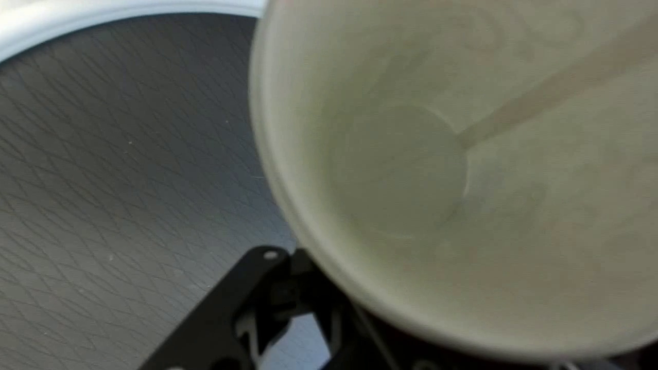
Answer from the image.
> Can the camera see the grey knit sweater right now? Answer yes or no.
No
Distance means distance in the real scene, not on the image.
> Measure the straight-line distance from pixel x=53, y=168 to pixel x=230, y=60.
I get 11.7 centimeters.
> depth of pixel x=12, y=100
Roughly 20.0 centimeters.
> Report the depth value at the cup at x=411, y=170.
Looks like 16.2 centimeters.
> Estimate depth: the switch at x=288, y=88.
There isn't a switch in this view.
